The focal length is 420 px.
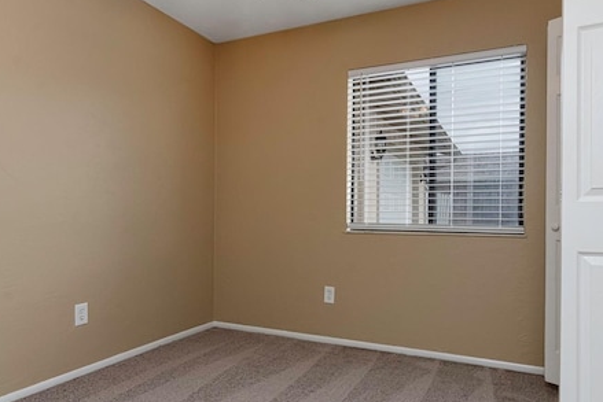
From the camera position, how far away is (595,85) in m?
1.51

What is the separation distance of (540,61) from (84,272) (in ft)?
10.4

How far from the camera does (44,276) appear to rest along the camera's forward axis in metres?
2.40

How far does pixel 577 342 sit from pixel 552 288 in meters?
1.04

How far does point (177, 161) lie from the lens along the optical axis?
3.39 m

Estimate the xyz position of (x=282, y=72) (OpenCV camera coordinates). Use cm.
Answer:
(-16, -105, 351)

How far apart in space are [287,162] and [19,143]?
1.82 metres

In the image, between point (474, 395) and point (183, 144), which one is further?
point (183, 144)

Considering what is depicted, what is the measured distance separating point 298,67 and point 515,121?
1676mm

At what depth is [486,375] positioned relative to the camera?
257 cm

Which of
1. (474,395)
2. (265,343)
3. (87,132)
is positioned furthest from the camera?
(265,343)

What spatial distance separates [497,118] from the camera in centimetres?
283

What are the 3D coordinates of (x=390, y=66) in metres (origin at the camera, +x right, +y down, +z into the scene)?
(0.66, -0.99, 3.14)

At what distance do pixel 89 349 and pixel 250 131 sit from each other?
204cm

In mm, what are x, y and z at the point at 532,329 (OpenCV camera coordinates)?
(1475, 826, 2630)

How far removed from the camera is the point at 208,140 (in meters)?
3.71

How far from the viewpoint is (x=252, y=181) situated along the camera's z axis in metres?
3.62

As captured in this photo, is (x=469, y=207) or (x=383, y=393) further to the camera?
(x=469, y=207)

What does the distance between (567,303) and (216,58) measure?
3.30m

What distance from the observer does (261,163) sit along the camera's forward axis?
3.58m

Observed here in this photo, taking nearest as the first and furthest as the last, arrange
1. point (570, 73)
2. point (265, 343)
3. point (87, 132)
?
point (570, 73)
point (87, 132)
point (265, 343)

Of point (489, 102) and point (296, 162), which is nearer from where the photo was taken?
point (489, 102)

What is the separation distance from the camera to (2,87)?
87.7 inches
